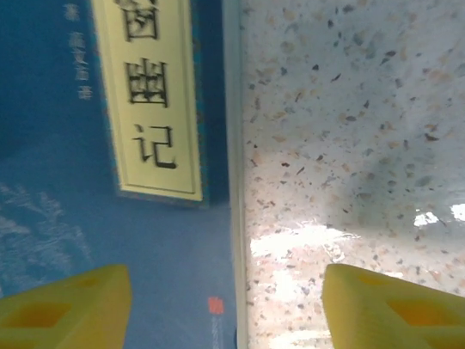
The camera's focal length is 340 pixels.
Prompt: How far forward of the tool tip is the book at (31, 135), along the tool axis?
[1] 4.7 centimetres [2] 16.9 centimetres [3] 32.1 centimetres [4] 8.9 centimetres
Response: 1

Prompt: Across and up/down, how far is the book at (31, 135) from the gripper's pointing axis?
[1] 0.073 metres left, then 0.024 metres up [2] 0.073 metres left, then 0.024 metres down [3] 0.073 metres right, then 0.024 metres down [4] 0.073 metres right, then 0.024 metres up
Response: 1

